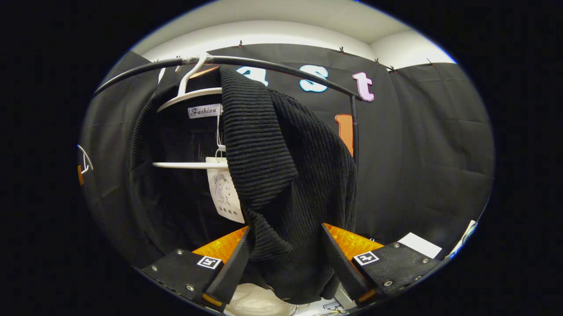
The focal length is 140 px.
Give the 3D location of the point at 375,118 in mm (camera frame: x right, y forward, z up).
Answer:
(698, 833, 362)

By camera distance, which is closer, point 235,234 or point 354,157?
point 235,234

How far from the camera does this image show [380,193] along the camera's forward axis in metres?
0.900

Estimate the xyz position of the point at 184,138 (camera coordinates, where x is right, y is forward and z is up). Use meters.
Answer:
(-0.144, 0.167, 0.039)

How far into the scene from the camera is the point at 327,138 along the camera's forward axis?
121mm

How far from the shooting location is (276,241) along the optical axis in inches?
3.75

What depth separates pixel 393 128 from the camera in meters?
0.844

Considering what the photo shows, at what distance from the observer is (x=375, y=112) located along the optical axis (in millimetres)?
828

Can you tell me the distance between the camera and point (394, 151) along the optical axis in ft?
2.836

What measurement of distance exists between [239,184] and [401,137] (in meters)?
1.311

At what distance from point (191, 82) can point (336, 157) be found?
222mm

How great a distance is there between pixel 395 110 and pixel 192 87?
1.340 m

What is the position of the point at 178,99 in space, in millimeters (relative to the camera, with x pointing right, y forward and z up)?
(-145, 135, 98)

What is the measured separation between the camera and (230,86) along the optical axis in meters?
0.098

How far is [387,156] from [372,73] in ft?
2.708

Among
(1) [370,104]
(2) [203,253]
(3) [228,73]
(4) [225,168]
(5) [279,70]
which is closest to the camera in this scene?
(2) [203,253]

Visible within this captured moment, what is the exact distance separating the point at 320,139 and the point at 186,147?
182mm

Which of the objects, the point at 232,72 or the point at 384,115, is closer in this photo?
the point at 232,72

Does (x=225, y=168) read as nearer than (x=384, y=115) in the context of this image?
Yes

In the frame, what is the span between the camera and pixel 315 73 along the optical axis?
0.784m

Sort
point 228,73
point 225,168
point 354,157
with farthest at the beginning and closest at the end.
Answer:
point 354,157 > point 225,168 > point 228,73

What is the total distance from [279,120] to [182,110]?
0.497 ft

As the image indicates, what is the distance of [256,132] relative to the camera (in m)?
0.100
